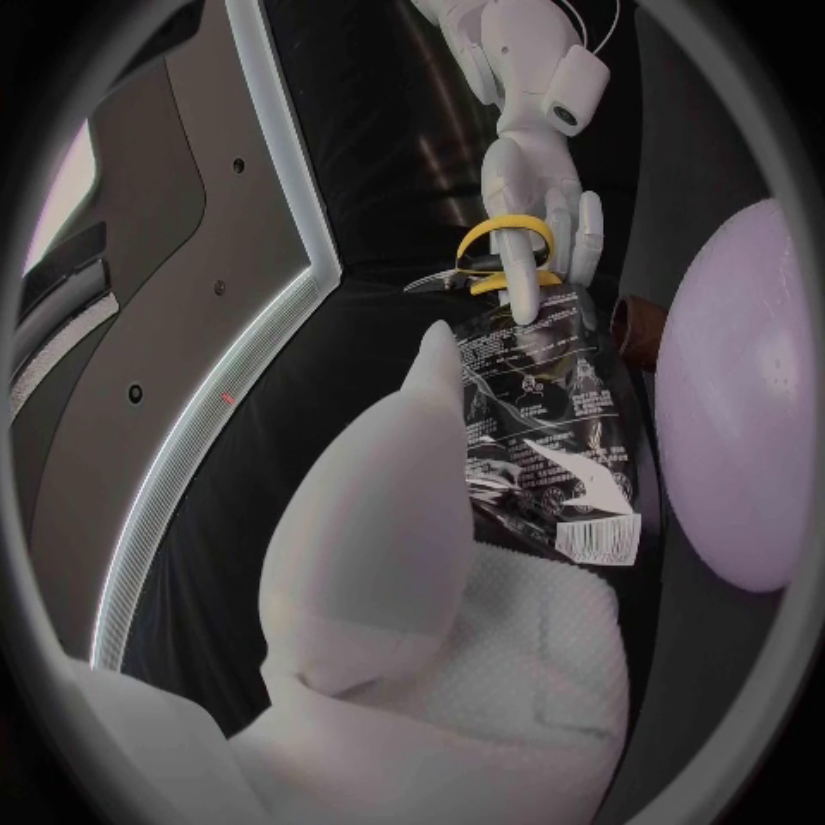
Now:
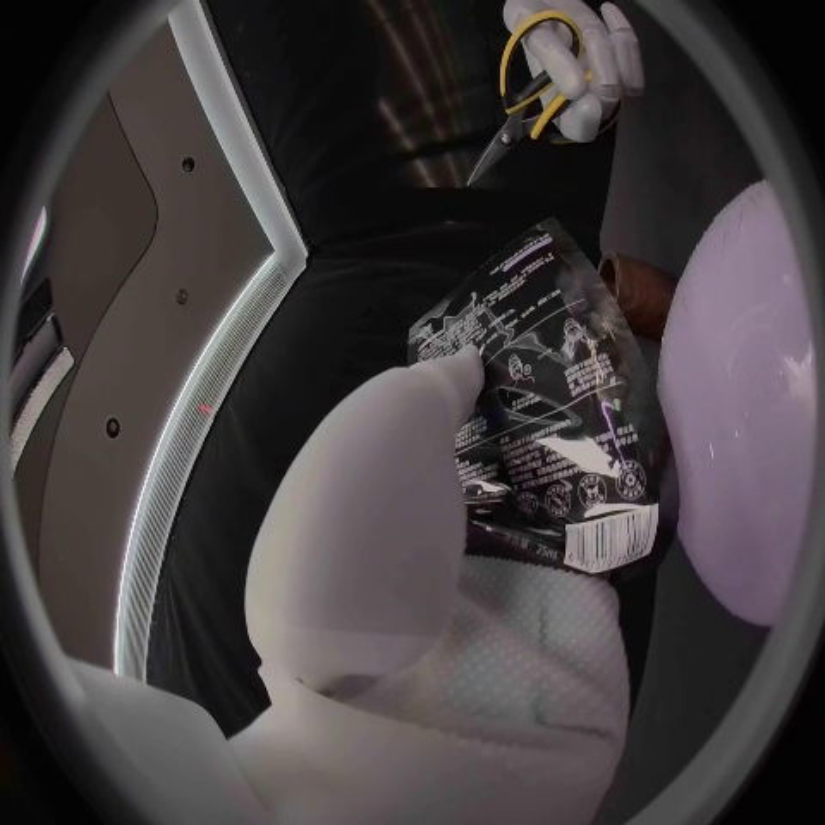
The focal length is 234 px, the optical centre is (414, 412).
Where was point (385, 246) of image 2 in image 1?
[416, 276]
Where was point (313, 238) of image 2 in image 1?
[348, 258]
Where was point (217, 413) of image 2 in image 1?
[238, 405]
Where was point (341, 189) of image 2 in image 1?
[378, 216]
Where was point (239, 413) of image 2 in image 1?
[261, 409]
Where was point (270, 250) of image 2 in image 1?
[307, 262]
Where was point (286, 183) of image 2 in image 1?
[327, 202]
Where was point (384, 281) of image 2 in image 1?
[412, 308]
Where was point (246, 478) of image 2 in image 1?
[260, 471]
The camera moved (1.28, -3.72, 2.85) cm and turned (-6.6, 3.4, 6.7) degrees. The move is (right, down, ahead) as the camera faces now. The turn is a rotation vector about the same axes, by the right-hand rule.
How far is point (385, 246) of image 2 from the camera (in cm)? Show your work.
Same point in image 1: (416, 276)
Lens distortion: too large to triangulate
Depth ≈ 118.9 cm
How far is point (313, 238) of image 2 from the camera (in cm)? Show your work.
Same point in image 1: (348, 258)
Lens distortion: too large to triangulate
Depth ≈ 129.7 cm
